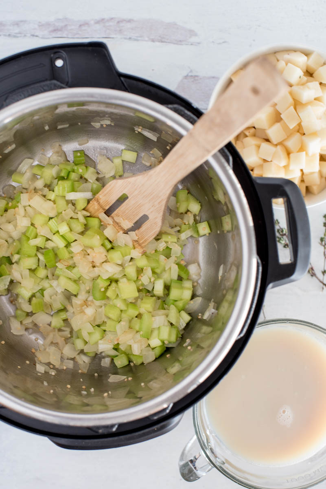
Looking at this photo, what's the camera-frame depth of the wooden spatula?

I'd say 0.449 metres.

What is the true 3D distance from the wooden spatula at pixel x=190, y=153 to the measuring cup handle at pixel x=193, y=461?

0.289 metres or so.

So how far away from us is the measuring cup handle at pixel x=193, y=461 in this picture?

Around 0.571 metres.

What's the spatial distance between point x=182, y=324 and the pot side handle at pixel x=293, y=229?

Somewhere around 0.145 metres.

